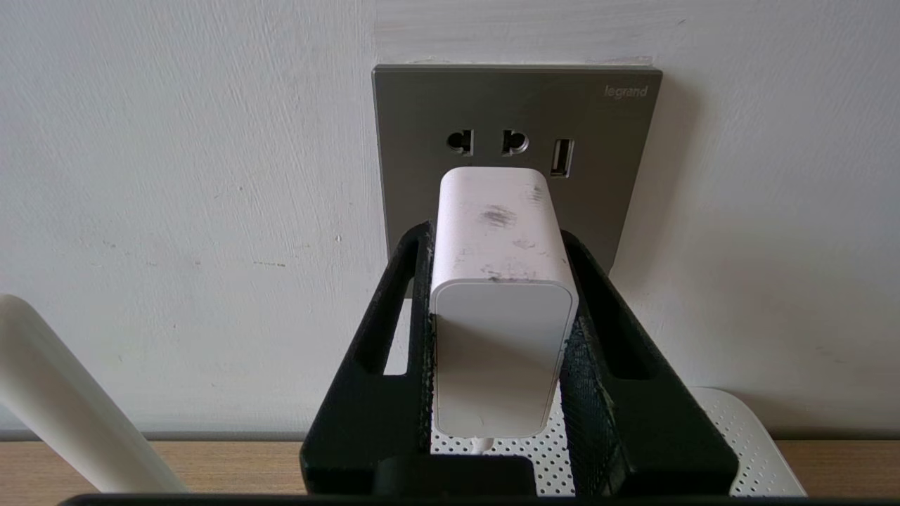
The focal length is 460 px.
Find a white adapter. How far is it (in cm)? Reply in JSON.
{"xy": [502, 282], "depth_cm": 8.8}
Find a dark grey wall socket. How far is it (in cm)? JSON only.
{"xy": [598, 141], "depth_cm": 14.5}
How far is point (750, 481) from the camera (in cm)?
17.9
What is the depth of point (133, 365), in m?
0.216
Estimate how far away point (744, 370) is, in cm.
21.2
